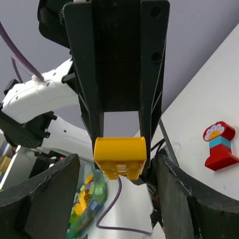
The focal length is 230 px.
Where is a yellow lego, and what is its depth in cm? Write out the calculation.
Location: (120, 157)
Edges: (94, 158), (146, 158)
Span in the image = 146 - 94 = 52 px
Real span ≈ 3.2 cm
Depth = focal length · real span / span in the image = 230 · 3.2 / 52 = 14.2 cm
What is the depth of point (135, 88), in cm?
21.6
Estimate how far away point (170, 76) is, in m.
0.779
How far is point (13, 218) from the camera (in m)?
0.064
